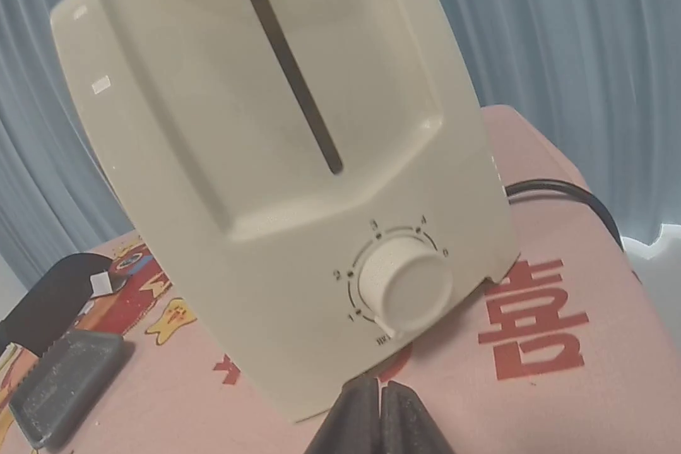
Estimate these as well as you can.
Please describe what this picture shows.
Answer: A cream-coloured appliance with a control knob and a vertical slot, resembling a toaster, stands on a pink surface with red markings, with a dark grey tray-like object to the left and blue curtains behind.
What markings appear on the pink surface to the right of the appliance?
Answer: There is a red design resembling a Chinese character.
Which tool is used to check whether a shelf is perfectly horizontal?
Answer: A spirit level.
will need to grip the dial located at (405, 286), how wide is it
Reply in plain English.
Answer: Best guess: 28 mm.
